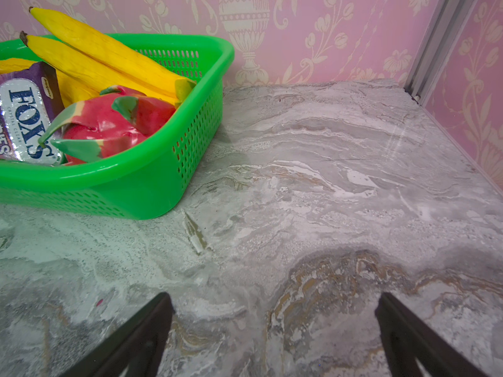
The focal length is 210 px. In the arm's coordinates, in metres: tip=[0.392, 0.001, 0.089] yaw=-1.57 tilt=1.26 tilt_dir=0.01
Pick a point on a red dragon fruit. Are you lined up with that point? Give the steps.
Red dragon fruit: at (110, 124)
Spot straight below the gripper: (276, 344)
Gap right in the image ≈ -0.135 m
Gap up in the image ≈ 0.125 m
Image right, in the arm's axes = (cos(yaw), sin(yaw)) = (cos(-1.57), sin(-1.57)) = (0.001, -1.000)
Image up, in the arm's axes = (-sin(yaw), cos(yaw)) = (1.000, 0.001)
Move = gap right × image right + gap up × image up = -0.135 × (0.001, -1.000) + 0.125 × (1.000, 0.001) = (0.125, 0.135) m
Target = tip + move = (0.392, 0.001) + (0.125, 0.135) = (0.517, 0.136) m
Distance to move = √(0.125² + 0.135²) = 0.184 m
Lined up (within 0.02 m)? 0.184 ≥ 0.02, so no
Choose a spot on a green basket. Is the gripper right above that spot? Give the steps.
Green basket: at (134, 183)
Spot straight below the gripper: (276, 344)
Gap right in the image ≈ -0.110 m
Gap up in the image ≈ 0.087 m
Image right, in the arm's axes = (cos(yaw), sin(yaw)) = (cos(-1.57), sin(-1.57)) = (0.001, -1.000)
Image up, in the arm's axes = (-sin(yaw), cos(yaw)) = (1.000, 0.001)
Move = gap right × image right + gap up × image up = -0.110 × (0.001, -1.000) + 0.087 × (1.000, 0.001) = (0.087, 0.110) m
Target = tip + move = (0.392, 0.001) + (0.087, 0.110) = (0.479, 0.111) m
Distance to move = √(0.087² + 0.110²) = 0.140 m
Lined up (within 0.02 m)? 0.140 ≥ 0.02, so no
